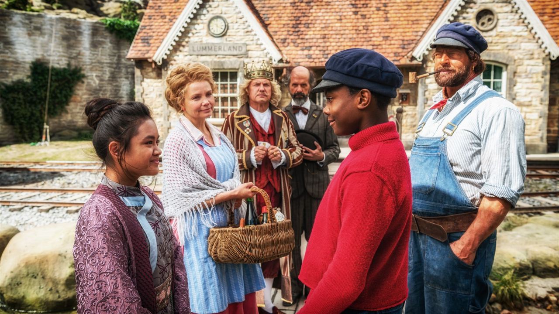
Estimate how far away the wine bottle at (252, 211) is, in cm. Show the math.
Opposite edges: (252, 197), (252, 225)
True span ≈ 19.6 cm
Span in pixels = 225 − 197 = 28 px
Focal length ≈ 420 px
Distance = focal length × true span / span in pixels = 420 × 19.6 / 28 = 294.0 cm
